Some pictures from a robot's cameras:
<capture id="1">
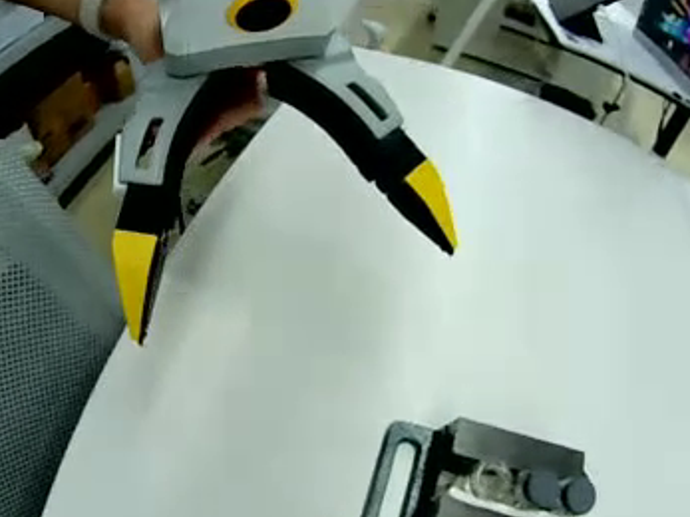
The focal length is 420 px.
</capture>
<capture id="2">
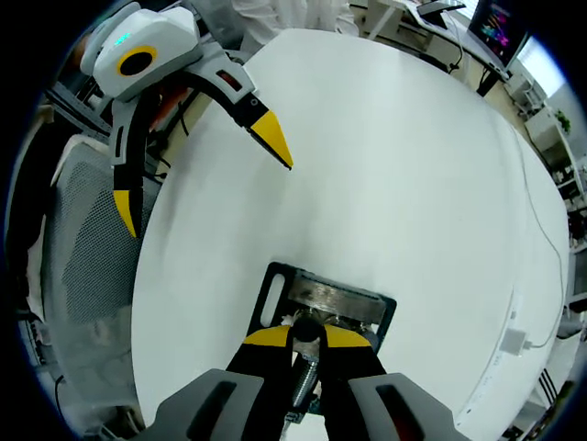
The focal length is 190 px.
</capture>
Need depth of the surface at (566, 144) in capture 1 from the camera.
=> 45.0 centimetres or so.
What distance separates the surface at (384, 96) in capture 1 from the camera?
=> About 20.5 centimetres.
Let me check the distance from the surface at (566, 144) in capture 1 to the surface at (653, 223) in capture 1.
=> The distance is about 13.9 centimetres.
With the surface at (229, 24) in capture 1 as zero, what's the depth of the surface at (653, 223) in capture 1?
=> I'd say 23.6 centimetres.
